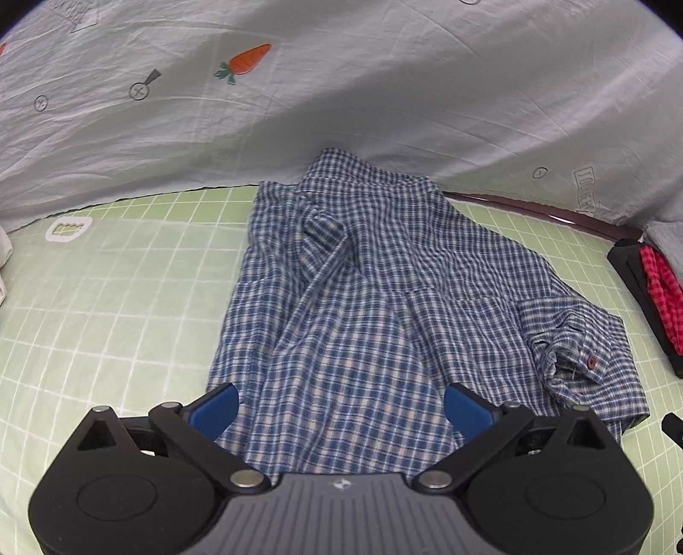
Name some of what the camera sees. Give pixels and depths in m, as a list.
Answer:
- green grid mat [120, 299]: 0.271 m

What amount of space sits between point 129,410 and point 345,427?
0.176m

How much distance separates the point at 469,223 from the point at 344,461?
1.037ft

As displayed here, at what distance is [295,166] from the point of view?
0.407 m

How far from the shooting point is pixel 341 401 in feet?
0.683

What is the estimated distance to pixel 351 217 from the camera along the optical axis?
33.0cm

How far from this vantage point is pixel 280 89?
0.305 metres

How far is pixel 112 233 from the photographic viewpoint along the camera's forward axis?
1.070 ft

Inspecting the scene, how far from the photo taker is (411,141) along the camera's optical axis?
0.382m

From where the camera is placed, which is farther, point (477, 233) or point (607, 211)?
point (607, 211)

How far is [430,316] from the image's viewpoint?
0.879 ft

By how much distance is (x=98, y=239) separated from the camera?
317mm

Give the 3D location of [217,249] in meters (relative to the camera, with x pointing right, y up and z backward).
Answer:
(-0.134, 0.067, -0.325)

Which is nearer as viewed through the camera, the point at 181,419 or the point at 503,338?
the point at 181,419

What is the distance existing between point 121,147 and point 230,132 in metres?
0.166

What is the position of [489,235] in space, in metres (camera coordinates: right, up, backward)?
(0.188, 0.097, -0.365)

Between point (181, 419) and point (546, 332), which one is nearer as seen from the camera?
point (181, 419)

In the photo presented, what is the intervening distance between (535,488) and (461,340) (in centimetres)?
22.2
